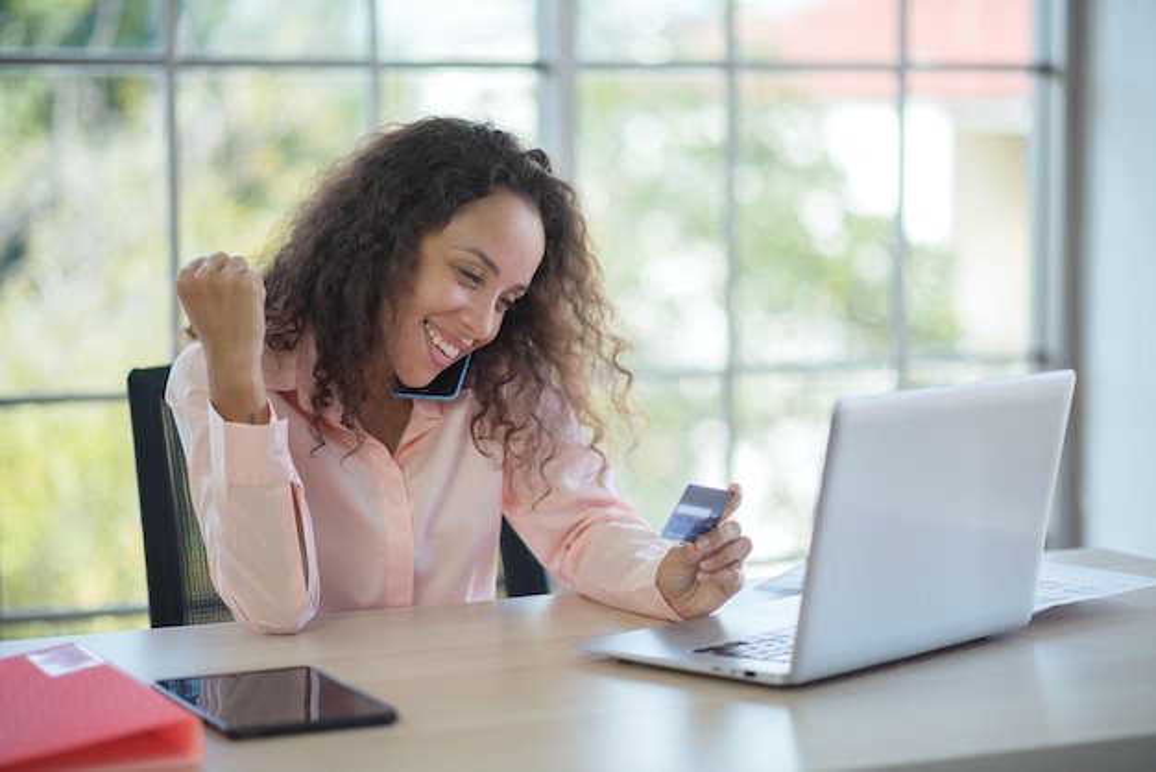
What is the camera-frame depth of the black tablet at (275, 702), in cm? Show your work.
Edge pixels: (154, 683), (397, 717)
Physical size across the line of sight ≈ 20.0 cm
Size in the image = √((397 − 154)² + (717 − 683)²) = 245 px
Focal length ≈ 2590 px
Distance = focal length × physical size / size in the image = 2590 × 20.0 / 245 = 211.4 cm
